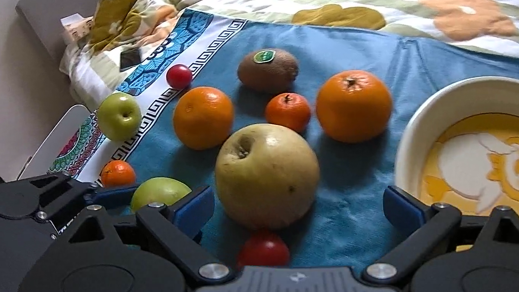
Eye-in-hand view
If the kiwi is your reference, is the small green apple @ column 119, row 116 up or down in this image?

Down

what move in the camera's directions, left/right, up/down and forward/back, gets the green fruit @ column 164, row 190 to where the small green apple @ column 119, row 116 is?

Left: 0.093 metres, then up: 0.056 metres, then forward: 0.077 metres

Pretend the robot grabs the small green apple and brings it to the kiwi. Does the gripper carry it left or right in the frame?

Right

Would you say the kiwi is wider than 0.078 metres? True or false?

False

